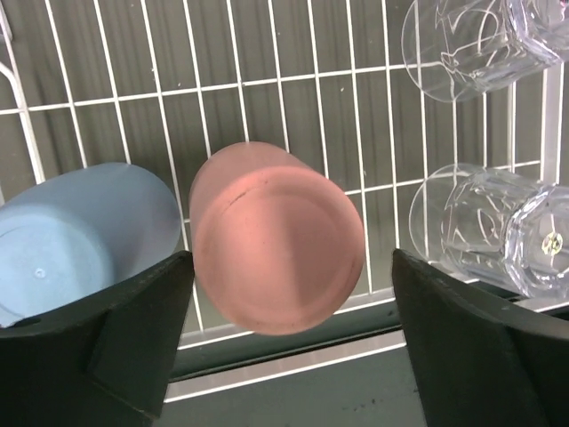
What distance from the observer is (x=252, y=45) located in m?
0.237

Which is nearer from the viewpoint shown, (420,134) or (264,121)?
(264,121)

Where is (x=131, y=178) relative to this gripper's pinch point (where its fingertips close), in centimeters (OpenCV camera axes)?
(-9.0, -3.9, 4.6)

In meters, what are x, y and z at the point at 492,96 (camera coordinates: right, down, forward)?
(0.161, -0.093, 0.272)

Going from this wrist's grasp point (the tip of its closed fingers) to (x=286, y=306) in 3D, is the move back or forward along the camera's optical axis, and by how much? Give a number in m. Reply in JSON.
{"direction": "back", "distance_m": 0.027}

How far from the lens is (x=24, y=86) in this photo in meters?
0.221

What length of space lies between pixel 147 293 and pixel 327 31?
0.218 meters

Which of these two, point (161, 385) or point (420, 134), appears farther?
point (420, 134)

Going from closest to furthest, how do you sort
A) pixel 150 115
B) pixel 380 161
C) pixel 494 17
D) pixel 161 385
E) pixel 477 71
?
pixel 161 385 → pixel 494 17 → pixel 477 71 → pixel 150 115 → pixel 380 161

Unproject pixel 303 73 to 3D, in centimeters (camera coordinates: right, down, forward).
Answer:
(1.0, -10.0, 24.6)

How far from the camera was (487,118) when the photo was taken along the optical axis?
27.9cm

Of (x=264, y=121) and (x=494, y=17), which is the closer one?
(x=494, y=17)

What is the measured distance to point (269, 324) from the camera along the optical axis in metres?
0.122

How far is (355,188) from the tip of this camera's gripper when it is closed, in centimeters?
13.6

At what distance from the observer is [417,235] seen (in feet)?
0.920

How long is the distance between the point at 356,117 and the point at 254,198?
170 mm

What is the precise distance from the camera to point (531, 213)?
18.4 cm

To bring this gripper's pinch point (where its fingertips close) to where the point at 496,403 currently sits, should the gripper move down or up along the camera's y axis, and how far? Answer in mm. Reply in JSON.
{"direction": "down", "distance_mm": 20}

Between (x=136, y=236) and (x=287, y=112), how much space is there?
142mm

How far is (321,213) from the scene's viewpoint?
4.67 inches

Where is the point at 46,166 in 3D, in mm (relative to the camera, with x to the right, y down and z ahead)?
(-163, -32, 231)

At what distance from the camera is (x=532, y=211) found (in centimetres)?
18.4

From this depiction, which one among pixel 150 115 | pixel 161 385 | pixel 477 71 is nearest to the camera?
pixel 161 385

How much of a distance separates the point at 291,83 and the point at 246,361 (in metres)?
0.238

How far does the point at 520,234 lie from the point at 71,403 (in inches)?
8.09

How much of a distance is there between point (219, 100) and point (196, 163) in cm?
4.7

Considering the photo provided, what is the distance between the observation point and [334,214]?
0.120m
